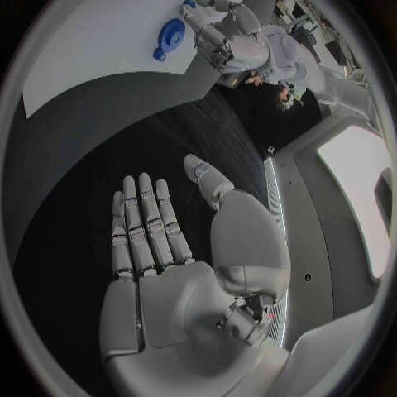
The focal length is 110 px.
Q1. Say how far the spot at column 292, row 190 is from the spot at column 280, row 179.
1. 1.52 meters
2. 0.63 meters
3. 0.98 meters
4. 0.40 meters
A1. 4. 0.40 meters

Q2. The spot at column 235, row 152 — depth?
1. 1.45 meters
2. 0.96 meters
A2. 1. 1.45 meters

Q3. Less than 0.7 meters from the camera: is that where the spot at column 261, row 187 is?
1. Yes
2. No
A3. 2. No

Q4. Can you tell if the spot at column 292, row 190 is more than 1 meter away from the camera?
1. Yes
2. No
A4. 1. Yes

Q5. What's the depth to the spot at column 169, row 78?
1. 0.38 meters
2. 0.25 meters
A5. 2. 0.25 meters

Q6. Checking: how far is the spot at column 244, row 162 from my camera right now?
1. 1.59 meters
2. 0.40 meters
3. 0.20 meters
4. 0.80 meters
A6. 1. 1.59 meters

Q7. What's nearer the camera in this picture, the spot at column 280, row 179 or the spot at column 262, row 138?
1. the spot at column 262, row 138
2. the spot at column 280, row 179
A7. 2. the spot at column 280, row 179

